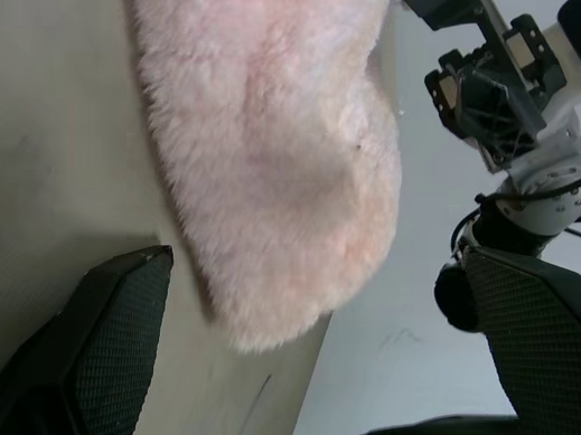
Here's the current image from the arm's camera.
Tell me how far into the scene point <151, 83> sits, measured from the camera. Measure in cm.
around 9 cm

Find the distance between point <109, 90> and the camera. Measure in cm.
around 9 cm

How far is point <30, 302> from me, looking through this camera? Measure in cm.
around 7 cm

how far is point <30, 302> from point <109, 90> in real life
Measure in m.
around 0.04 m

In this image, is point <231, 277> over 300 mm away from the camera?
nope

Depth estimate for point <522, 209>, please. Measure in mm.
around 340 mm

